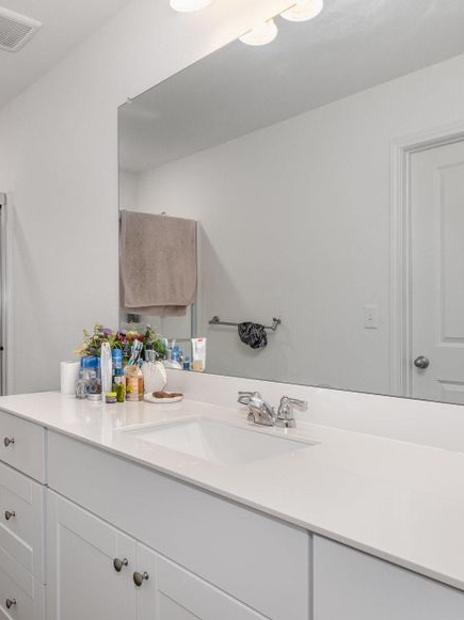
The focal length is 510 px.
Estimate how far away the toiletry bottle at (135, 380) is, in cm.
185.9
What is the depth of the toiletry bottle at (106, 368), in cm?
185.7
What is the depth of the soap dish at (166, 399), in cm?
179.4
